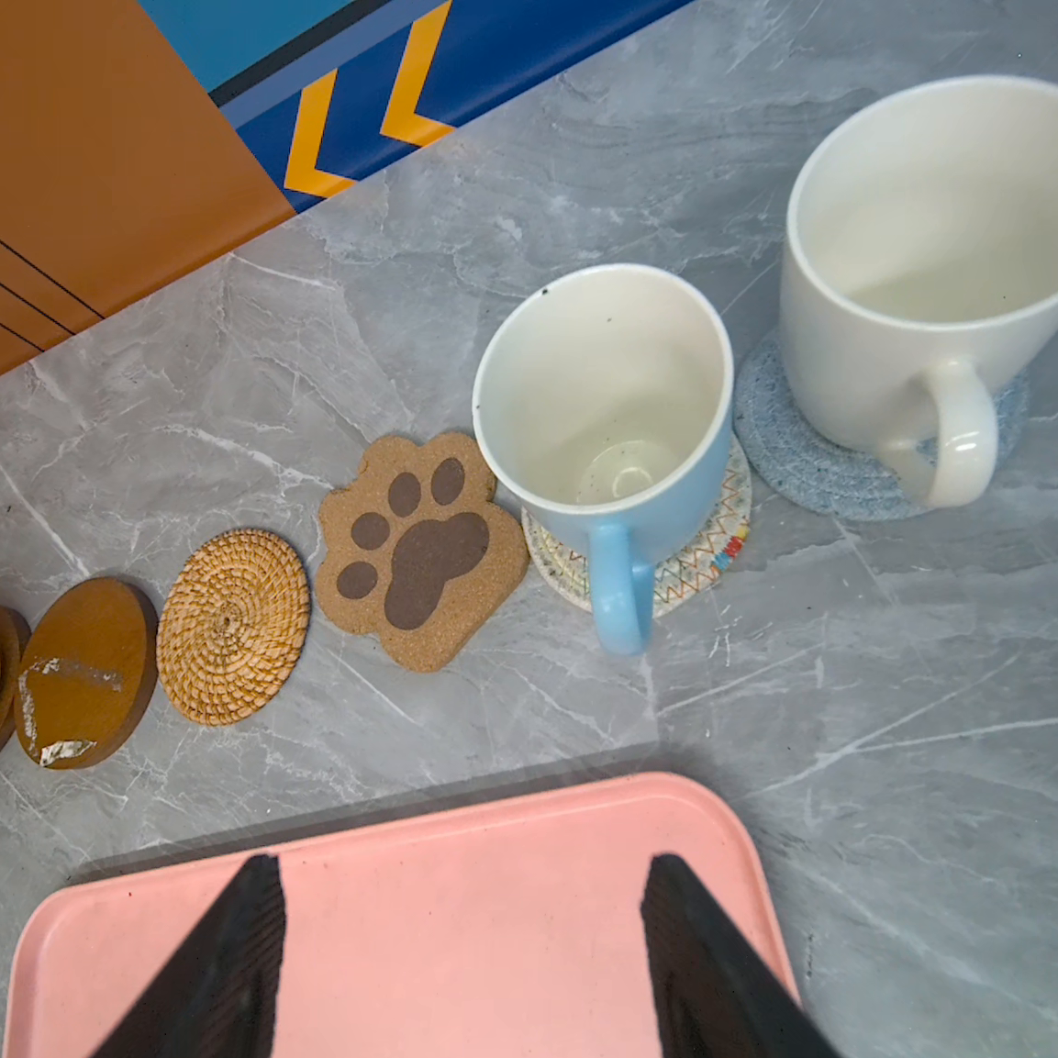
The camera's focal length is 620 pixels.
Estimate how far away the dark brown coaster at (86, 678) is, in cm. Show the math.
Physical size ≈ 10.8 cm
Edges: (84, 767), (87, 581)
Size in pixels = √((87 - 84)² + (767 - 581)²) = 186 px
Depth = focal length × physical size / size in pixels = 620 × 10.8 / 186 = 36.0 cm
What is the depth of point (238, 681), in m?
0.342
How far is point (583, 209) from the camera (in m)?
0.361
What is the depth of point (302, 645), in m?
0.338
